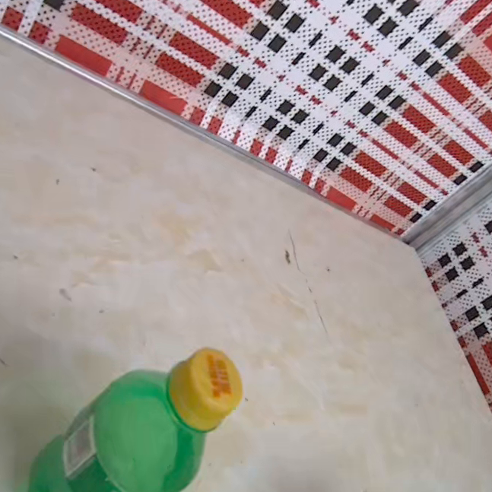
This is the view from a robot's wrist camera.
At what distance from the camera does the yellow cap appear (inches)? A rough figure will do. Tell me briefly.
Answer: Approximately 9 in.
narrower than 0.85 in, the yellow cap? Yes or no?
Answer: No
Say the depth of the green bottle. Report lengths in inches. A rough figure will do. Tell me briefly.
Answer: 9 in.
